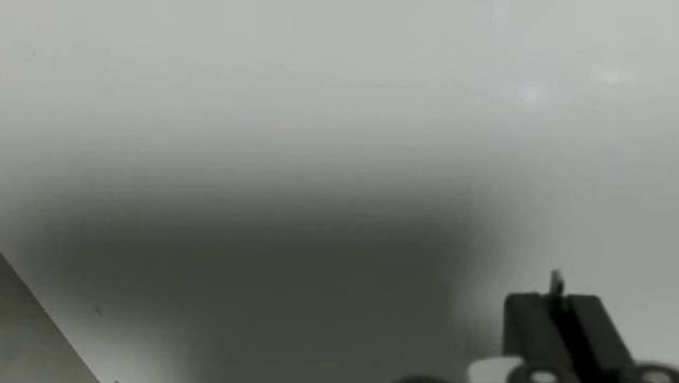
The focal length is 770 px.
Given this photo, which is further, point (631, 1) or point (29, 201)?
point (29, 201)

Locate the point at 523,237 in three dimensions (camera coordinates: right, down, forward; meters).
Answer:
(0.060, 0.015, 0.248)

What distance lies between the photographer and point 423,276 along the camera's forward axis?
25.7 centimetres

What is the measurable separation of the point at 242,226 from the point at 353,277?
0.040 metres

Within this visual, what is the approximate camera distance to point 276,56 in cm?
22.4

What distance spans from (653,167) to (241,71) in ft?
0.419

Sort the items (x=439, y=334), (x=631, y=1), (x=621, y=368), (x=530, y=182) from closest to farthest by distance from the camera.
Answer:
(x=621, y=368) < (x=631, y=1) < (x=530, y=182) < (x=439, y=334)

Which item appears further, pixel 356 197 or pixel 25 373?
pixel 25 373

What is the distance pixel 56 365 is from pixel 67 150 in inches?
3.53

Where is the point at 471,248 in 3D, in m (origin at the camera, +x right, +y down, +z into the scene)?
(0.044, 0.019, 0.251)

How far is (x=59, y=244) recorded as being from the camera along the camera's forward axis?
10.21 inches

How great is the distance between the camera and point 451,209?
24.5cm

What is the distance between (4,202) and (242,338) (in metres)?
0.086

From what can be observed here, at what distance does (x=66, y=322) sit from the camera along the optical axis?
27.5 cm

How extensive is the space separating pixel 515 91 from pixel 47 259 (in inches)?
6.27

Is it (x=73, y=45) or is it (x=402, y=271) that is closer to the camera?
(x=73, y=45)

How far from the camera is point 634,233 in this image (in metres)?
0.244

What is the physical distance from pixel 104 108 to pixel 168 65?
0.024m

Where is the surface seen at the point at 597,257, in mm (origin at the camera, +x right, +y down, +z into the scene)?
(86, 22, 250)

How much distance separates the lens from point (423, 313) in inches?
10.42

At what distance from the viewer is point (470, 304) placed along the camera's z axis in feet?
0.858

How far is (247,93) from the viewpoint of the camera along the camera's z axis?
0.754 ft

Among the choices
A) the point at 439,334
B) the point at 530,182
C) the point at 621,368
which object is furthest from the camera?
the point at 439,334
